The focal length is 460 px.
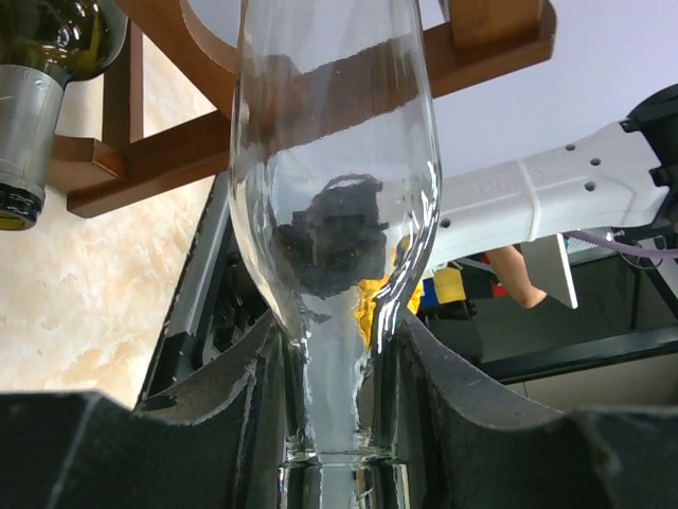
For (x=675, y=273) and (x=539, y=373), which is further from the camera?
(x=675, y=273)

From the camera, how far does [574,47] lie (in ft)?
1.863

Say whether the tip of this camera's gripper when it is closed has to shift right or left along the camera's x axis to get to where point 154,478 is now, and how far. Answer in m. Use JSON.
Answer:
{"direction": "left", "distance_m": 0.019}

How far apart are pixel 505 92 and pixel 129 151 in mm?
525

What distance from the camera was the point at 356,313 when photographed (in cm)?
10.8

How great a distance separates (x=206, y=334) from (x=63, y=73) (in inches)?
7.99

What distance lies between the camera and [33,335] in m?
0.221

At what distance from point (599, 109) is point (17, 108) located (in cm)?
67.8

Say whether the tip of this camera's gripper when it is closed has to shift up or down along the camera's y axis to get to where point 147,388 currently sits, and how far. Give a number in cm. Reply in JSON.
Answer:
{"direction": "down", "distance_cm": 6.6}

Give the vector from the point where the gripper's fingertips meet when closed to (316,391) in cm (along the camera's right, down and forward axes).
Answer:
(-0.6, 1.3, -4.0)

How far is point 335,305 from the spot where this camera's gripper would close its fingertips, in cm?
4.3

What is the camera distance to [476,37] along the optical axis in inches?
7.82

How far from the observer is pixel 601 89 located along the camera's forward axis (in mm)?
606

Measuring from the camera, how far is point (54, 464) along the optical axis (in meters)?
0.031

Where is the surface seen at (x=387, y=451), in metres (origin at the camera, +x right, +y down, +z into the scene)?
(0.012, 0.047, 0.109)

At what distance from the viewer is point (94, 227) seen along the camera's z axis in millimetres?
279

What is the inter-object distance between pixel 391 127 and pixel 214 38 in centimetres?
11.7

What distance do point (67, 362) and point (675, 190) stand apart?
383 millimetres

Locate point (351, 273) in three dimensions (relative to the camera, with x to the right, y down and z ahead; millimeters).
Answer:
(3, 4, 105)

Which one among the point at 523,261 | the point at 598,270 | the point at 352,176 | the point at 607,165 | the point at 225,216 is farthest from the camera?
the point at 598,270

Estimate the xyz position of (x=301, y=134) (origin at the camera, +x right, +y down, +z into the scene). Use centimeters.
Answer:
(-0.9, -2.8, 10.5)

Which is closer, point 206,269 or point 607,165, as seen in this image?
point 607,165

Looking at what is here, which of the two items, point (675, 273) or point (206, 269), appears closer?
point (206, 269)

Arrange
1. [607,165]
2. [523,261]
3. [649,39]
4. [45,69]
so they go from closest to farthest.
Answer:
1. [45,69]
2. [607,165]
3. [649,39]
4. [523,261]

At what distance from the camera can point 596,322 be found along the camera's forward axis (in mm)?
4621

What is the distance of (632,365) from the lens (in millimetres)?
3881

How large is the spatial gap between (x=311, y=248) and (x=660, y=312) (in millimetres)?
5465
